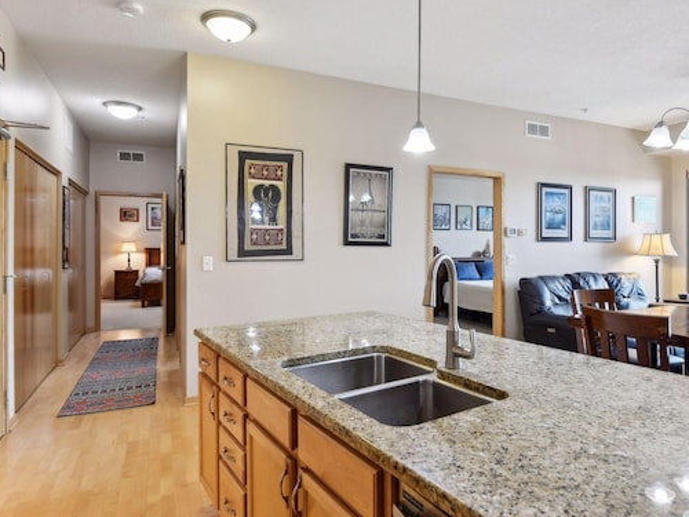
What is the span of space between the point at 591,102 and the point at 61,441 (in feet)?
18.3

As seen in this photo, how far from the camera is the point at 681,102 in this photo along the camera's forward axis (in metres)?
4.78

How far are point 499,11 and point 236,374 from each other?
2776 millimetres

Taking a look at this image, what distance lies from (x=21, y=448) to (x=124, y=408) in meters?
0.78

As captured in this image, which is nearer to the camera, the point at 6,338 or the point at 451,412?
the point at 451,412

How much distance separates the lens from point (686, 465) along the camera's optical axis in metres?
0.80

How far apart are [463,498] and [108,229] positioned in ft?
37.5

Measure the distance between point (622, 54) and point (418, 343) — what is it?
3307mm

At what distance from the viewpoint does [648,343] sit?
2.08 metres

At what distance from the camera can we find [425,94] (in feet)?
15.4

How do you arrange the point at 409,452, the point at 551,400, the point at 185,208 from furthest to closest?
the point at 185,208 > the point at 551,400 > the point at 409,452

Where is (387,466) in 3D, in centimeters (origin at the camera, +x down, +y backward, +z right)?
(40, -90, 8)

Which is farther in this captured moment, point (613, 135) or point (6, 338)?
point (613, 135)

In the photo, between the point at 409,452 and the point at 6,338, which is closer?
the point at 409,452

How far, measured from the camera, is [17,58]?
3.58 metres

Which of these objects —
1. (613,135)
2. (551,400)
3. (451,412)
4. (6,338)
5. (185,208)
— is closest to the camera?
(551,400)

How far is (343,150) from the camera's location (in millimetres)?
4319

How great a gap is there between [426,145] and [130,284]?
31.4 feet

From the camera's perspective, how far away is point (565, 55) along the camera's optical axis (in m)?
3.69

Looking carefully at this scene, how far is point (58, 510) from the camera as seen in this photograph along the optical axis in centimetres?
238

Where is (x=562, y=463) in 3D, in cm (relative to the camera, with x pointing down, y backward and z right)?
(38, -83, 40)

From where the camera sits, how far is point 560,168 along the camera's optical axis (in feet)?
18.0

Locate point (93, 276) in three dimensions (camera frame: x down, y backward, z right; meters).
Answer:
(0.26, -7.03, -3.58)
